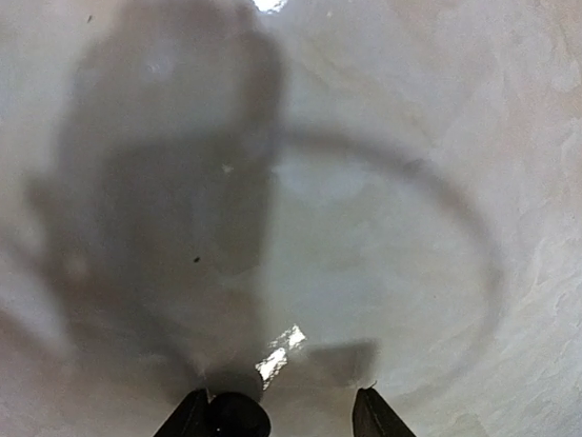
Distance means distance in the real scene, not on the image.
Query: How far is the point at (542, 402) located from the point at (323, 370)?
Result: about 6 in
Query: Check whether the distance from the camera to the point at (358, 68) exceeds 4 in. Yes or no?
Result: no
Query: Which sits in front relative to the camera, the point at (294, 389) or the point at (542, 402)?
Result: the point at (294, 389)
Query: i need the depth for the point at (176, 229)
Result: about 3 in
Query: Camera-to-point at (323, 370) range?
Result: about 4 in
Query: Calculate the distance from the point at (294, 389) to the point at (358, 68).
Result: about 3 in
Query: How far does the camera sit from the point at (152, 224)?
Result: about 3 in
